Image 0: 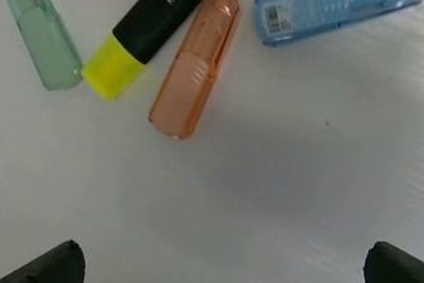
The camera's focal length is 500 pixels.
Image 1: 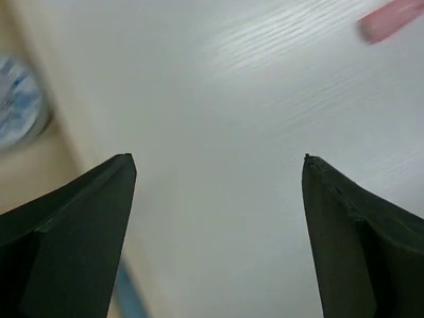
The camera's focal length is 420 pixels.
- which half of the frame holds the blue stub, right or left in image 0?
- right
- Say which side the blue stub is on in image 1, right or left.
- left
